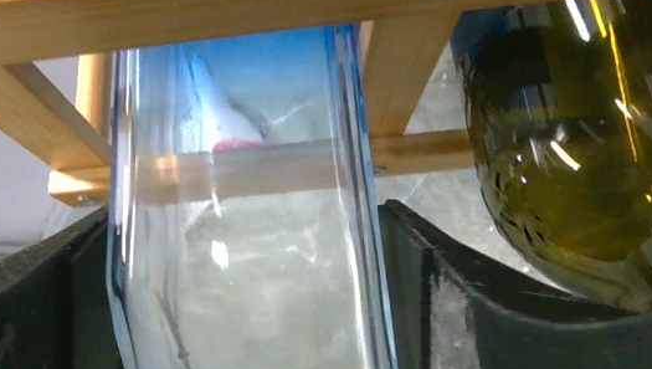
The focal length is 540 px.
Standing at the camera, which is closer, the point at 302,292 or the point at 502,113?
the point at 302,292

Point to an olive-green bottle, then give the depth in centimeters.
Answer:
(588,172), 12.8 centimeters

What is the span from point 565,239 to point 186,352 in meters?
0.090

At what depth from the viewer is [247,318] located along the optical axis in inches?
4.30

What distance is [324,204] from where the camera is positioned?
114mm

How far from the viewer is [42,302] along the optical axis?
87mm

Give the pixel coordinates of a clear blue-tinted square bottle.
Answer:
(252, 271)

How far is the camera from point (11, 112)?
136 millimetres

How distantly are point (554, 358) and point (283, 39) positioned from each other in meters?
0.090

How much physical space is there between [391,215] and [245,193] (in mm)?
36

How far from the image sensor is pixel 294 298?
0.110 metres

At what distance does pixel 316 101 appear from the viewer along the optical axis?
0.393 ft

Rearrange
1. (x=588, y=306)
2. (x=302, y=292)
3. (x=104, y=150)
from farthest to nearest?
(x=104, y=150) → (x=302, y=292) → (x=588, y=306)

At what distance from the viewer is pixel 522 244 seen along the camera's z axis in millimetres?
142

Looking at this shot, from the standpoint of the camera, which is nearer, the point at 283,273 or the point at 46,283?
the point at 46,283

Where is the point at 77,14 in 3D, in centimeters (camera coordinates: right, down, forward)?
(-4.3, -3.0, 8.9)

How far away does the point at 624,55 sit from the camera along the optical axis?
0.398ft

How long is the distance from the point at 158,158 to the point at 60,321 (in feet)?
0.127

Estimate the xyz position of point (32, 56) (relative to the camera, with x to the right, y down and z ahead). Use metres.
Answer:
(-0.057, -0.025, 0.099)
